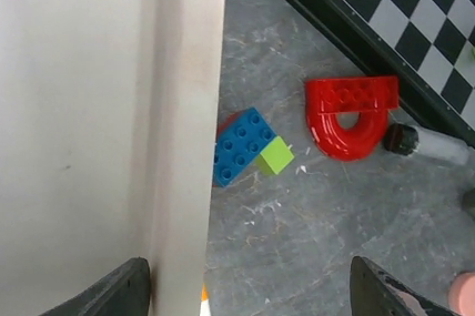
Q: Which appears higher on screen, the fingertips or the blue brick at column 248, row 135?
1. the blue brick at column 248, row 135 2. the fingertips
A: 1
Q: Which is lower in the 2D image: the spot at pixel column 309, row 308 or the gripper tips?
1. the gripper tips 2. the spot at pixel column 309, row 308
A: 2
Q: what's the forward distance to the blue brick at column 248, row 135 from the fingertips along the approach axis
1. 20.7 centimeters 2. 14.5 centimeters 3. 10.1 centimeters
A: 1
